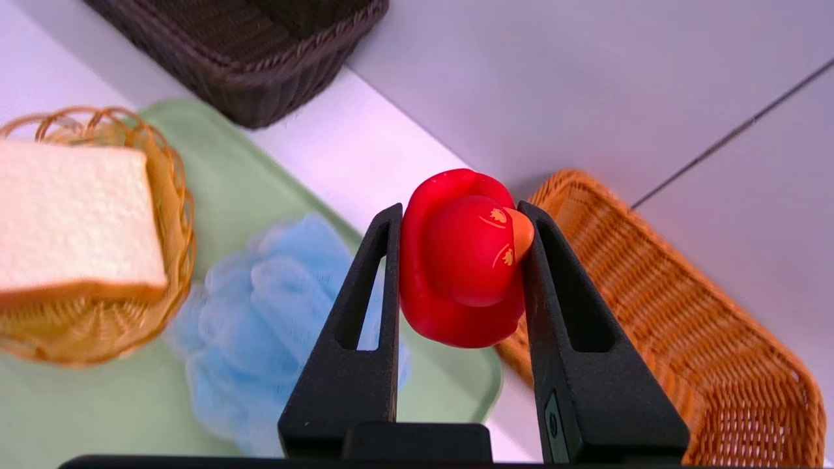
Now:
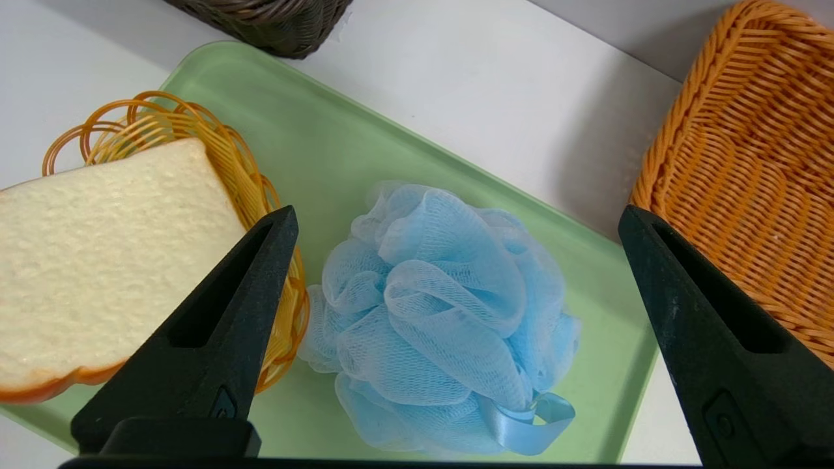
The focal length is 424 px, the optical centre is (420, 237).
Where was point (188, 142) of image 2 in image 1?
[134, 152]
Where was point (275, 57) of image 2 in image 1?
[232, 123]
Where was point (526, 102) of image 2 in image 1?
hidden
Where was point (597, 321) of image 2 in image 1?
[441, 387]
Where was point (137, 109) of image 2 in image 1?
[101, 118]
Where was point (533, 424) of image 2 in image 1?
hidden
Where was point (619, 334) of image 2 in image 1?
[458, 402]
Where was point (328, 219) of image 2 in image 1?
[232, 250]
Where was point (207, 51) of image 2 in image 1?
[176, 103]
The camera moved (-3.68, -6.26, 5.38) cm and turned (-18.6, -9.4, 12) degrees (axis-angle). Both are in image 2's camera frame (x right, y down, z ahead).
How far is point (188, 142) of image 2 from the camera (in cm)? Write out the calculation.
Match in image 1: (134, 152)
Lens distortion: small
With the camera's turn undone = (134, 152) rotated by (18.6, 9.4, -12) degrees = (179, 69)
Disparity in y = 69 - 142 = -73 px
Pixels from centre = 69 - 237 = -168 px
Depth = (focal length * move down - pixels from centre * move ahead) / disparity = (424 * (-6.26) - (-168) * 5.38) / (-73) = (-2654.24 - (-903.84)) / (-73) = -1750.4 / (-73) = 24.0 cm
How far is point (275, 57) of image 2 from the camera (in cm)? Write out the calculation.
Match in image 1: (232, 123)
Lens distortion: small
With the camera's turn undone = (232, 123) rotated by (18.6, 9.4, -12) degrees = (256, 10)
Disparity in y = 10 - 57 = -47 px
Pixels from centre = 10 - 237 = -227 px
Depth = (focal length * move down - pixels from centre * move ahead) / disparity = (424 * (-6.26) - (-227) * 5.38) / (-47) = (-2654.24 - (-1221.26)) / (-47) = -1432.98 / (-47) = 30.5 cm
